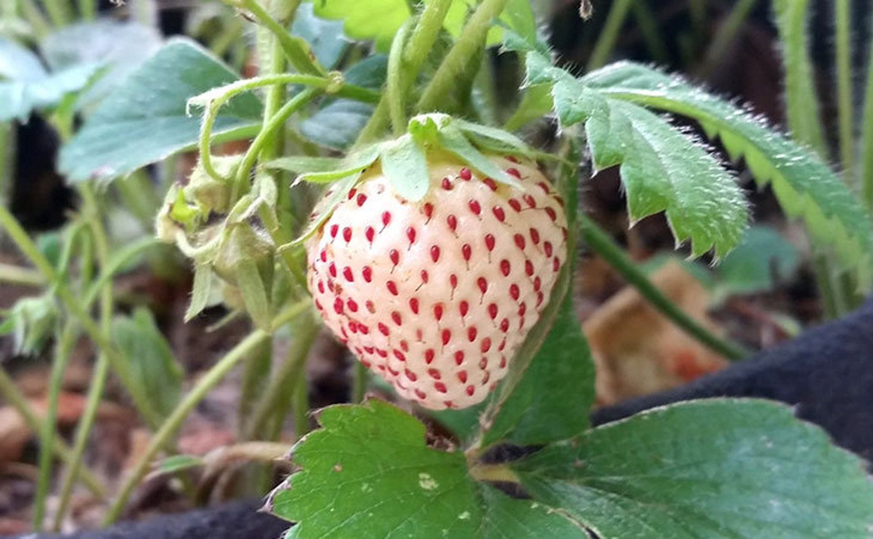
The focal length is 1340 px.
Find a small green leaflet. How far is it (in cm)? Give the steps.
Pixel: (398, 487)
Endpoints: (293, 460), (584, 531)
Size in pixels = √((584 − 293)² + (531 − 460)²) = 300 px
Actual size ≈ 3.8 cm
Distance = focal length × actual size / size in pixels = 1340 × 3.8 / 300 = 17.0 cm
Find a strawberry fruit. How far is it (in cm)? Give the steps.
Pixel: (439, 276)
Endpoints: (334, 333), (561, 211)
Size in pixels = √((561 − 334)² + (333 − 211)²) = 258 px
Actual size ≈ 3.1 cm
Distance = focal length × actual size / size in pixels = 1340 × 3.1 / 258 = 16.1 cm
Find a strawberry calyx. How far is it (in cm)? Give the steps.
Pixel: (408, 160)
Endpoints: (264, 166), (520, 139)
Size in pixels = √((520 − 264)² + (166 − 139)²) = 257 px
Actual size ≈ 3.1 cm
Distance = focal length × actual size / size in pixels = 1340 × 3.1 / 257 = 16.2 cm
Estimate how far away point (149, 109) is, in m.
0.206
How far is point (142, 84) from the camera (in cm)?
21.0
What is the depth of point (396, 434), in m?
0.173
